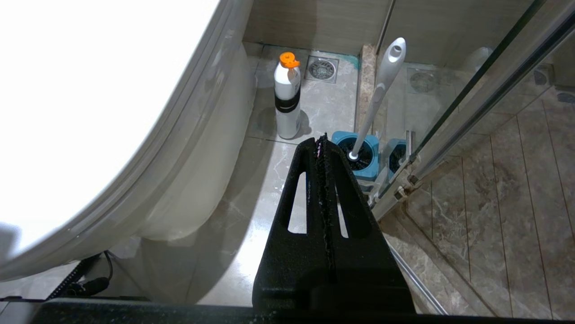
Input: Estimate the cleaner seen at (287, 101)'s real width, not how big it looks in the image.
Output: 2.3 inches
